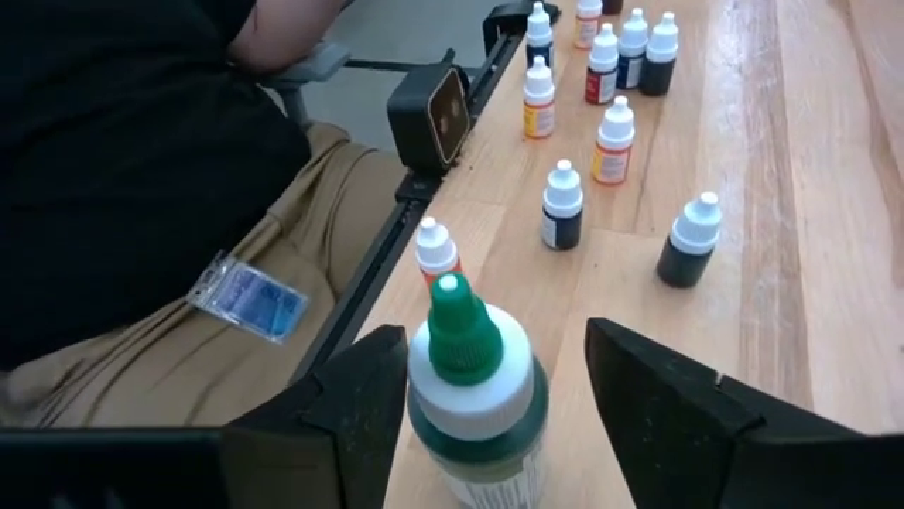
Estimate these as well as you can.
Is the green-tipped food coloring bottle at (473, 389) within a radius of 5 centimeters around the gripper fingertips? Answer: yes
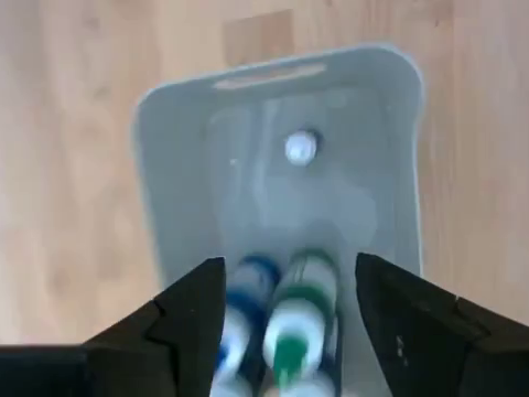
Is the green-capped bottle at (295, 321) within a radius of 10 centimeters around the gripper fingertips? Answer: yes
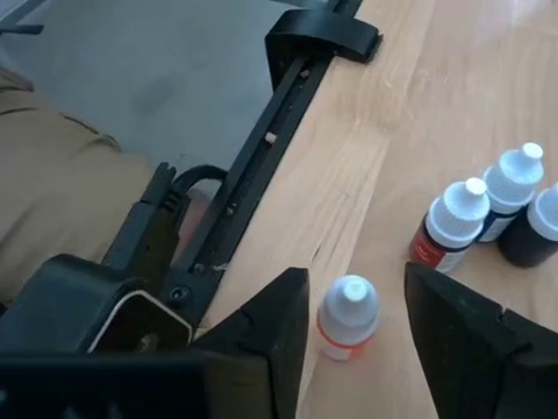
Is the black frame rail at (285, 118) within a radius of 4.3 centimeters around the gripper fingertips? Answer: no
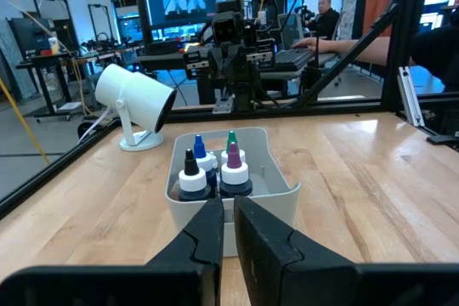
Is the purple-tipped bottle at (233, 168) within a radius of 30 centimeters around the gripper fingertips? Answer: yes
